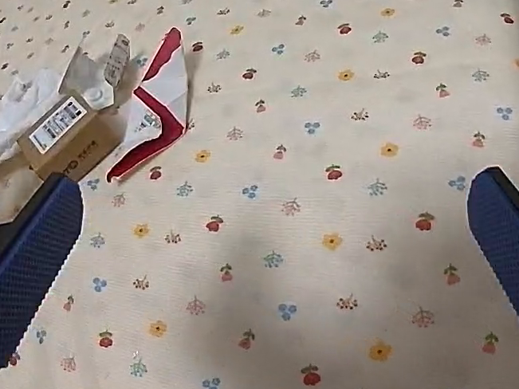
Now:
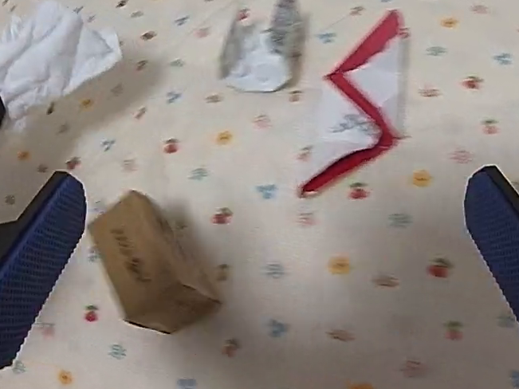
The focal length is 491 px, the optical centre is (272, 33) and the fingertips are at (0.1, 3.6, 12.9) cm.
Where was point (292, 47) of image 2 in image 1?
[115, 75]
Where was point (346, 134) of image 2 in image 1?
[145, 131]
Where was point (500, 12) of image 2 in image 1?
[282, 12]
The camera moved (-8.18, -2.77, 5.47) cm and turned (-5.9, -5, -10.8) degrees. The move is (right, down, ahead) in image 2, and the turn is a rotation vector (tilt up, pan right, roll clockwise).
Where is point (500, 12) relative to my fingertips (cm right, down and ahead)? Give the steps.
Same point in image 1: (282, 12)
Lens distortion: too large to triangulate
Estimated depth ≈ 23.4 cm
Right of the camera ≈ 11.7 cm
Down from the camera ≈ -1.1 cm
From the fingertips = (right, down, depth) - fingertips = (11.7, -1.1, 23.4) - (0.1, 3.6, 12.9) = (11.6, -4.7, 10.5) cm
Between the fingers? no
